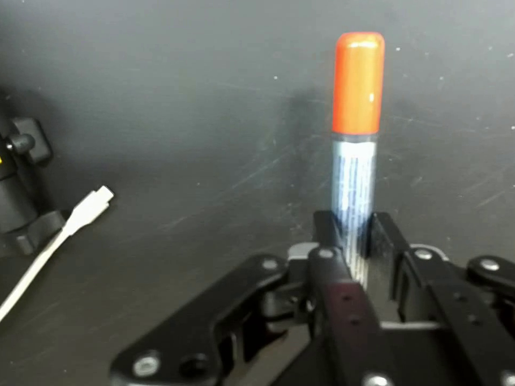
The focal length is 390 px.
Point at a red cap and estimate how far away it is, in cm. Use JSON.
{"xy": [359, 66], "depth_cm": 14.5}
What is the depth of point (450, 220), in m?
0.241
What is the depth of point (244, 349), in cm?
10.9
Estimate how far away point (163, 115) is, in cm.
21.1
